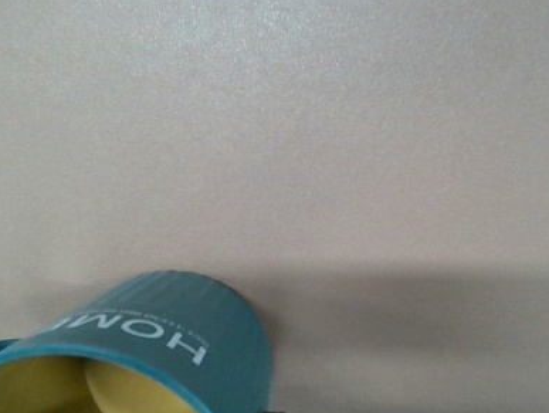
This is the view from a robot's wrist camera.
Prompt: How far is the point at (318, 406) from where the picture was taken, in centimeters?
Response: 21.2cm

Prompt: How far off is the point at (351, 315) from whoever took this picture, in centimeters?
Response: 20.8cm

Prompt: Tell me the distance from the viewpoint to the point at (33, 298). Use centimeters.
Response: 22.1cm

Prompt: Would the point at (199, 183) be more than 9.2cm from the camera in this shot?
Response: yes

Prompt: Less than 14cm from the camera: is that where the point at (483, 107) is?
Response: no

